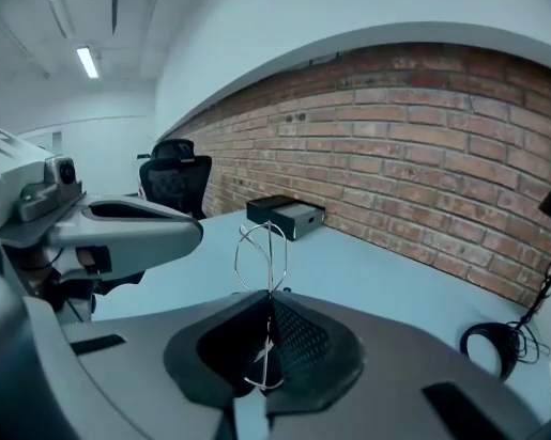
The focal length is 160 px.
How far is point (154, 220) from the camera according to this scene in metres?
0.101

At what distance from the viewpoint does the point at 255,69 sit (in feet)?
1.831

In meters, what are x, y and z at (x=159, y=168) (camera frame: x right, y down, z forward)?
(-0.621, -0.275, 0.735)

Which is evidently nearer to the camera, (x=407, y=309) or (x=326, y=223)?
(x=407, y=309)

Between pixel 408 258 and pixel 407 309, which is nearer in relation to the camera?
pixel 407 309

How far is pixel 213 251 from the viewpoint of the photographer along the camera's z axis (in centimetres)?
46.2

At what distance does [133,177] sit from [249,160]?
4162mm

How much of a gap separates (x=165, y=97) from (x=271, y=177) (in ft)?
9.012

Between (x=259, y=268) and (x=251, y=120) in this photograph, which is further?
(x=251, y=120)

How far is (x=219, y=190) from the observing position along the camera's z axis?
1314 millimetres

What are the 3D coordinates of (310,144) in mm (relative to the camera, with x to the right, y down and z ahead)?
(146, -310, 620)

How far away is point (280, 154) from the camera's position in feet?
2.458

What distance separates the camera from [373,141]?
0.448m

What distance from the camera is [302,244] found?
0.525m

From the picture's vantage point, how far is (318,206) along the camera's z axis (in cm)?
64.5

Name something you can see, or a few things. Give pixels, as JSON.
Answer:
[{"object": "glasses", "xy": [260, 248]}]

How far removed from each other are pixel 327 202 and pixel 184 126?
2121 millimetres

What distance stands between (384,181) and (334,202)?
20.3 cm
